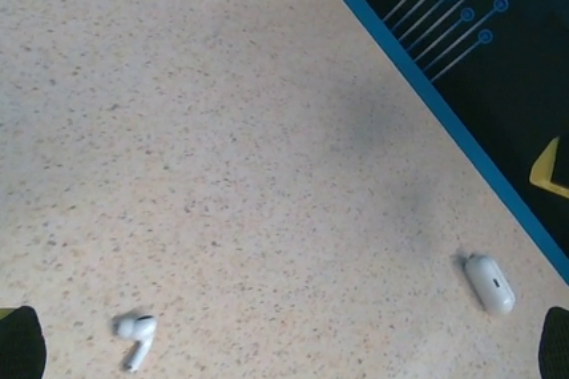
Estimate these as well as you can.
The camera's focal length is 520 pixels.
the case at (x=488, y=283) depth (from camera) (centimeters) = 50.5
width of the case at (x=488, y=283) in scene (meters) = 0.032
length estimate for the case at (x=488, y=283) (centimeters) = 6.4
